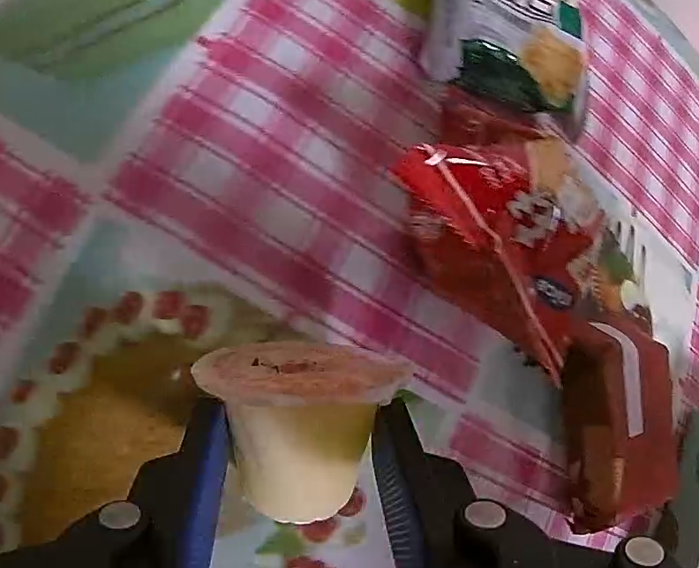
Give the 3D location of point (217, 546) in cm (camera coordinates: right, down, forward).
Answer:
(-3.2, 6.7, 12.4)

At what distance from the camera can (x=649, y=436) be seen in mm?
166

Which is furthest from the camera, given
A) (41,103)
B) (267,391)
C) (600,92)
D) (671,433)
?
(600,92)

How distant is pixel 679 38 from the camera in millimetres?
275

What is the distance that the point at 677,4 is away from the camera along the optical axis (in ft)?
0.894

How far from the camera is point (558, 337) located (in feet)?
0.440

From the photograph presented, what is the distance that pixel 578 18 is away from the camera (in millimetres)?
190

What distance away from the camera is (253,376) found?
0.354 feet

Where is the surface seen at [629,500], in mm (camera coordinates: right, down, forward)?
(97, 73, 157)

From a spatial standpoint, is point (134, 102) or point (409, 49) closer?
point (134, 102)

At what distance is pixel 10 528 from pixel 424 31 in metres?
0.212

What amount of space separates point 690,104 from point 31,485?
355 millimetres

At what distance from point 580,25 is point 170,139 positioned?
6.52 inches

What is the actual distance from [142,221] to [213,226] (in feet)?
0.063

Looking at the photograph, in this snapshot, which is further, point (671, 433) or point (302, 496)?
point (671, 433)

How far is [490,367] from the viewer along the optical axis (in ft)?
0.559

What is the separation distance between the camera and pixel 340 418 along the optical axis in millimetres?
102

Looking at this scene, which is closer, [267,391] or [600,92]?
[267,391]

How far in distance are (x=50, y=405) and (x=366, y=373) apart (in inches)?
2.99

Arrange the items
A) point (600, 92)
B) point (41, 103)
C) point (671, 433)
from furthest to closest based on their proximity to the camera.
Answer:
1. point (600, 92)
2. point (671, 433)
3. point (41, 103)

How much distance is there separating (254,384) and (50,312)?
0.190 ft

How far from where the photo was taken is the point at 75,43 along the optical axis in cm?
13.4

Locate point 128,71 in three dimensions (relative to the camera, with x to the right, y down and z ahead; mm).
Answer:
(-63, -62, 140)
